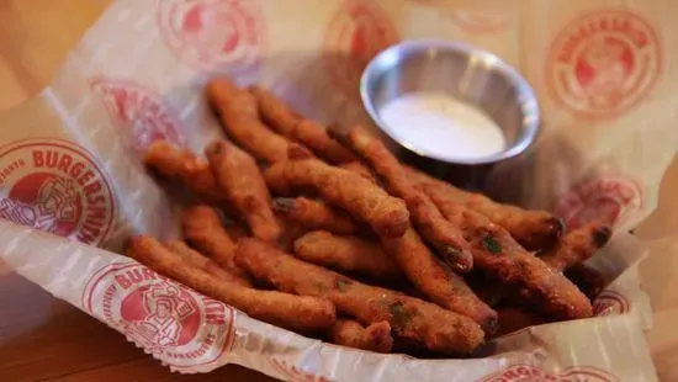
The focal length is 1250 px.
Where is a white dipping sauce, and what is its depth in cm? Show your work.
Location: (443, 126)
Edges: (381, 109), (506, 144)
Span in pixels = sqrt((506 - 381)^2 + (144 - 109)^2) = 130 px
Real span ≈ 4.9 cm
Distance = focal length * real span / span in pixels = 1250 * 4.9 / 130 = 47.1 cm
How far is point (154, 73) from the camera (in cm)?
43.0
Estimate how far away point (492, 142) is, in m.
0.469
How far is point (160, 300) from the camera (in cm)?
33.9
